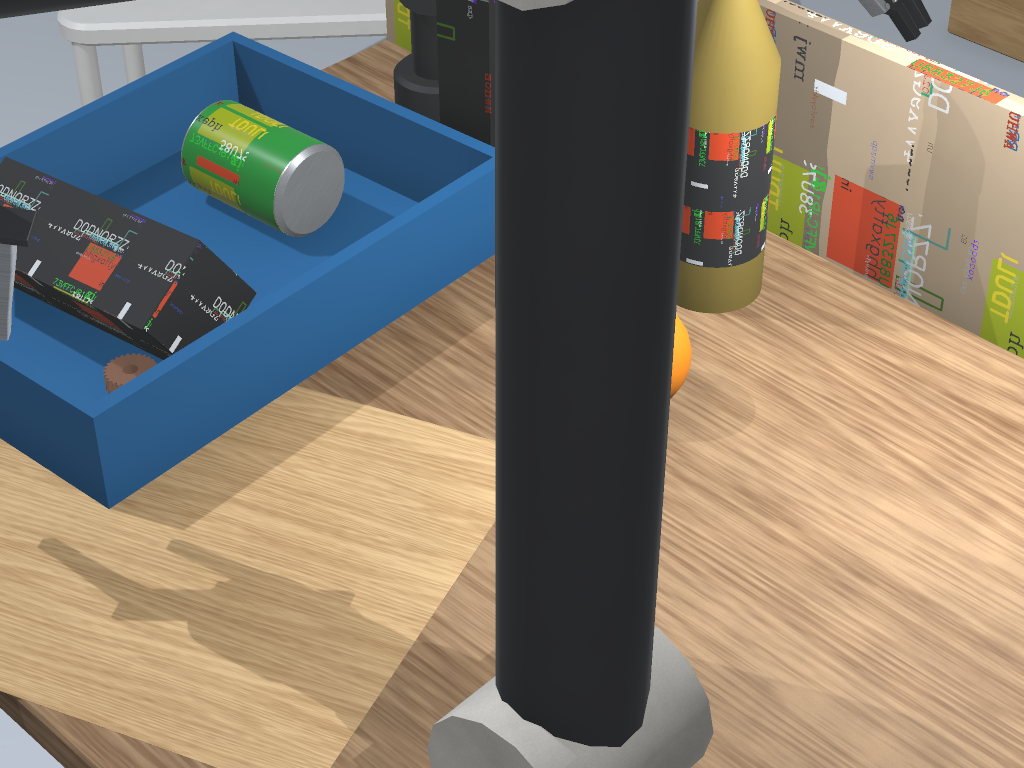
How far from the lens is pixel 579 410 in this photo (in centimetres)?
74.5

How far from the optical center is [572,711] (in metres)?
0.848

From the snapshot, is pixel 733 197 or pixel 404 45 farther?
pixel 404 45

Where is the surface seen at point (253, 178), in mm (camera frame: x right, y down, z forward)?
(-192, -152, 1480)

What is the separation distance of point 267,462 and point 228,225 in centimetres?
28.3

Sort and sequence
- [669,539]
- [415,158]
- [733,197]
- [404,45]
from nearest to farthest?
1. [669,539]
2. [733,197]
3. [415,158]
4. [404,45]

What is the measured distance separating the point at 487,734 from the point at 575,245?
0.851 ft

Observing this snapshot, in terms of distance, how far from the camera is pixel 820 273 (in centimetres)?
147.9

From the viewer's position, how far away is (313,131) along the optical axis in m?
1.597

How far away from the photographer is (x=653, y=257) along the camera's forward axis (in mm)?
711

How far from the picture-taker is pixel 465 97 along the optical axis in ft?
4.893

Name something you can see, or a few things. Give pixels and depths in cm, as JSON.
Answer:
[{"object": "box", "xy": [118, 266], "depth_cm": 132.5}]

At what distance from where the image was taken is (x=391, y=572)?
4.029ft

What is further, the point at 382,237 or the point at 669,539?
the point at 382,237

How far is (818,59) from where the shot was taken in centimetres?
142.4

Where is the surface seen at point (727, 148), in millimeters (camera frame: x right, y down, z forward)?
(146, -160, 1355)

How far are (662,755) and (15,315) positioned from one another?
0.727 meters

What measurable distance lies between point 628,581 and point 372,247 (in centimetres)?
61.5
